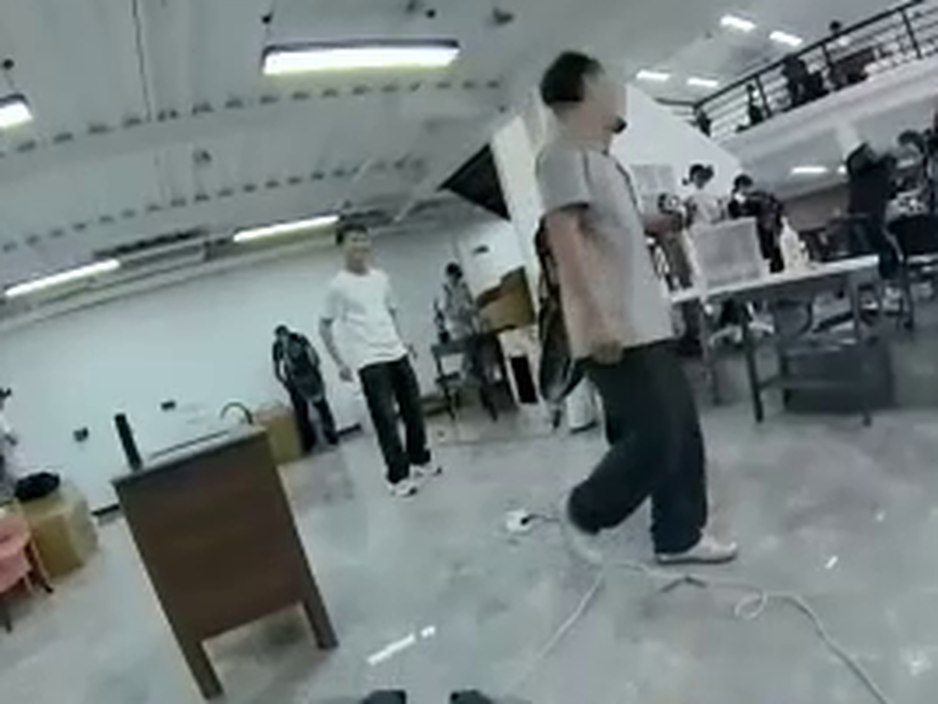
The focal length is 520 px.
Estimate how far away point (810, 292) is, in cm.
219.6
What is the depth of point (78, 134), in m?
2.825
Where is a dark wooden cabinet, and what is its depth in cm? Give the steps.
Position in the image: (218, 544)
Endpoints: (156, 590), (298, 531)
Size in the image = √((298 - 156)² + (590 - 531)²) = 154 px
True size ≈ 46.4 cm
Depth = focal length × true size / size in the image = 520 × 46.4 / 154 = 156.7 cm
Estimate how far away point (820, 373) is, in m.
2.546
